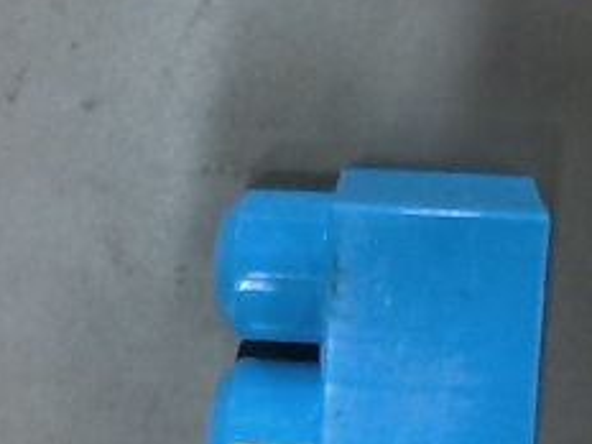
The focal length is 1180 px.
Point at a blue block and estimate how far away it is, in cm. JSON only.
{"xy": [396, 440], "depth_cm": 20.3}
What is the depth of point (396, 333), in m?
0.201
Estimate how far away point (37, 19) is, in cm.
22.2
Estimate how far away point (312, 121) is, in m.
0.227
